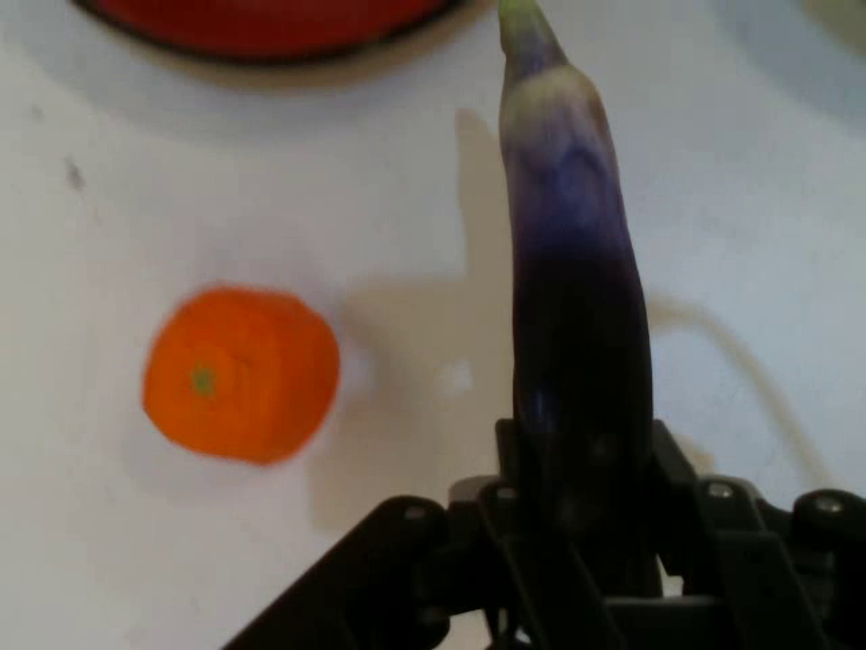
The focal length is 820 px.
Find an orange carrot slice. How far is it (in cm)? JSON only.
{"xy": [244, 373], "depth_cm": 26.3}
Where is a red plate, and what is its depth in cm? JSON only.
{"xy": [271, 26], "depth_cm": 29.4}
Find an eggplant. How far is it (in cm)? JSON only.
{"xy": [574, 339], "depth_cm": 15.1}
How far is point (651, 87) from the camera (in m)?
0.290
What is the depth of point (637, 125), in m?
0.291
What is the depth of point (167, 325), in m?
0.270
